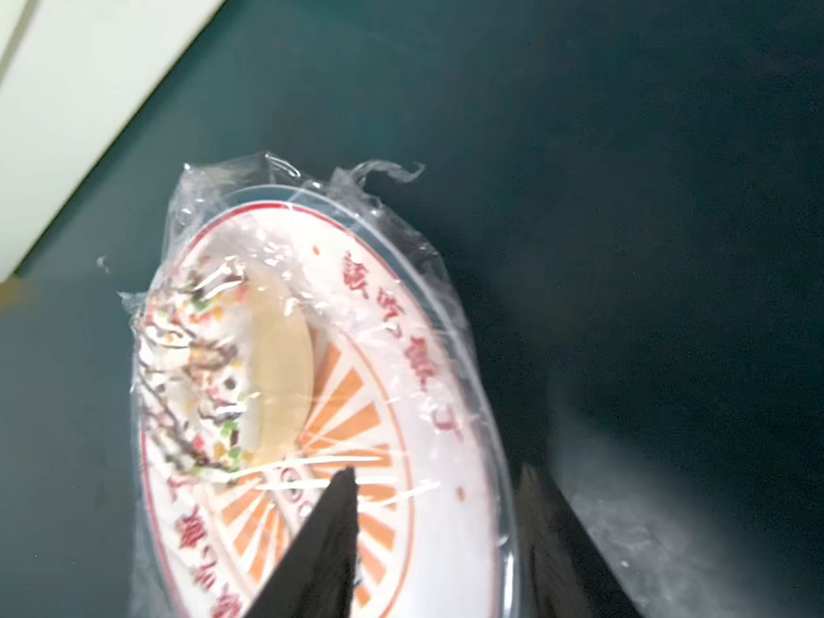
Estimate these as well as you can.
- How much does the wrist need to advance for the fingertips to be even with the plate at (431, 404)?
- 2.5cm
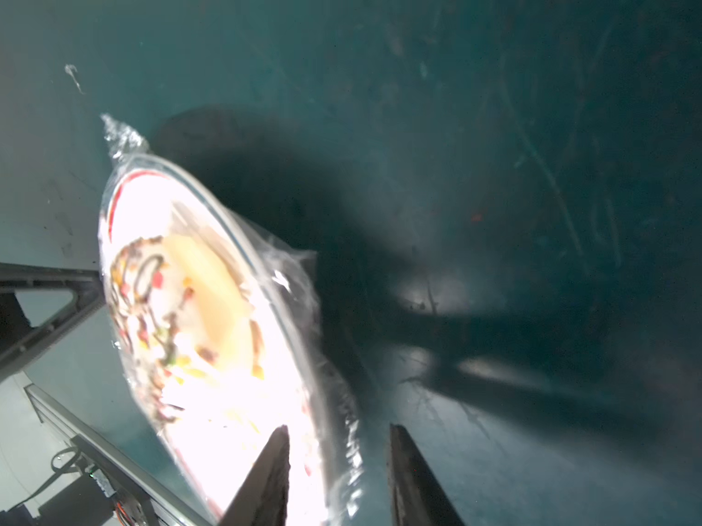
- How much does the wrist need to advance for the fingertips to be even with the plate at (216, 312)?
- 3.0cm
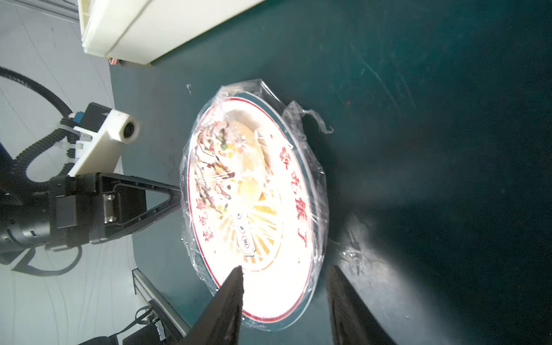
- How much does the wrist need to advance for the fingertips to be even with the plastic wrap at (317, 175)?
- 4.1cm
